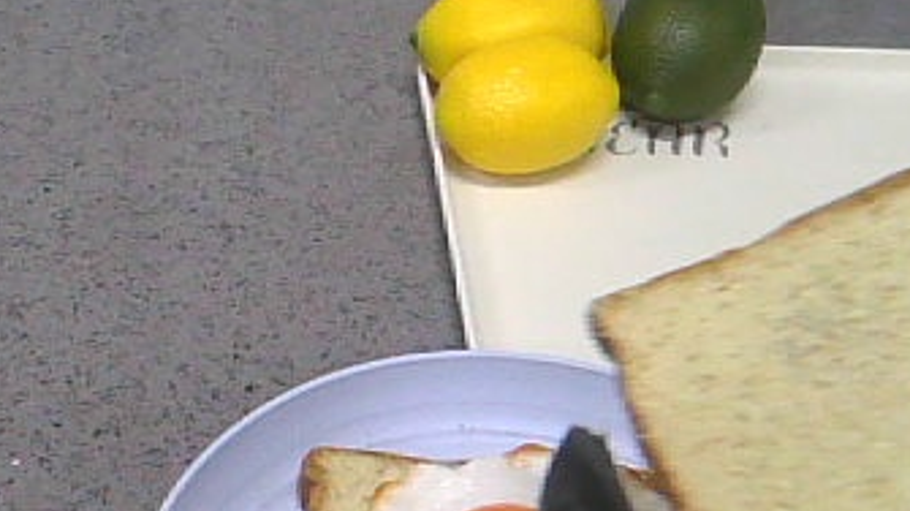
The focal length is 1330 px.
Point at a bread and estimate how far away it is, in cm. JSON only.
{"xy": [895, 398], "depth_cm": 26.6}
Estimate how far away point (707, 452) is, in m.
0.275
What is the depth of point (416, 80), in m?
0.652
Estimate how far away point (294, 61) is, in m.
0.665
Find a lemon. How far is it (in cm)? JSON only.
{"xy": [520, 107], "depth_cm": 55.3}
